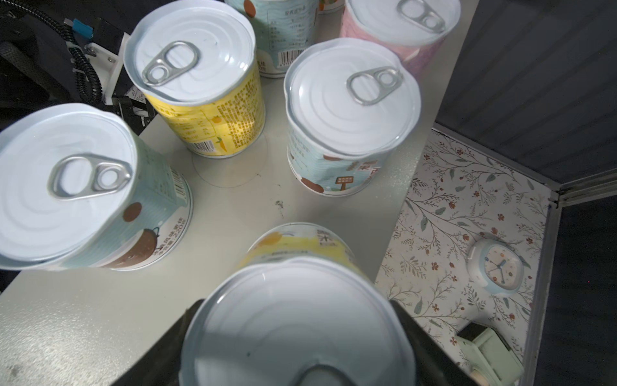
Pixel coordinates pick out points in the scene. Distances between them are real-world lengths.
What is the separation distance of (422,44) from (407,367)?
156 mm

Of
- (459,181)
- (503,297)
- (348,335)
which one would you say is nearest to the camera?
(348,335)

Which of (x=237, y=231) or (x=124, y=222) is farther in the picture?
(x=237, y=231)

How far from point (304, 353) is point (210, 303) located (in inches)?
1.42

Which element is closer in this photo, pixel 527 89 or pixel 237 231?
pixel 237 231

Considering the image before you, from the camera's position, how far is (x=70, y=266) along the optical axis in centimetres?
9.2

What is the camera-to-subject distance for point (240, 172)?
6.59 inches

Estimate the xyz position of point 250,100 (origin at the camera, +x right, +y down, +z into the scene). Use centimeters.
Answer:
(-3.8, -5.5, 13.6)

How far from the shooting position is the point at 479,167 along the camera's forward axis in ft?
1.948

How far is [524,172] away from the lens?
1.976ft

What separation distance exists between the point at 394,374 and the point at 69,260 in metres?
0.132

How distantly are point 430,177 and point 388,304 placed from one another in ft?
1.899

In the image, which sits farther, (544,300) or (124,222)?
(544,300)

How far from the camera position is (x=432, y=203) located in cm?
55.5

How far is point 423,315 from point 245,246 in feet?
1.576

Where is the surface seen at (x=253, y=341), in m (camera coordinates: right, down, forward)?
(-0.019, 0.048, 0.076)

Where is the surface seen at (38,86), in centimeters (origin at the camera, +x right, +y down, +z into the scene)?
(-26.6, -9.9, 19.7)

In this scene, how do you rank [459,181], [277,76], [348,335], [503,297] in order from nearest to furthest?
[348,335]
[277,76]
[503,297]
[459,181]

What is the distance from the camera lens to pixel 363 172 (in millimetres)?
138

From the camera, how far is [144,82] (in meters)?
0.114

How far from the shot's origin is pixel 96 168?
95 mm

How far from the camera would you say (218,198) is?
16.0 cm
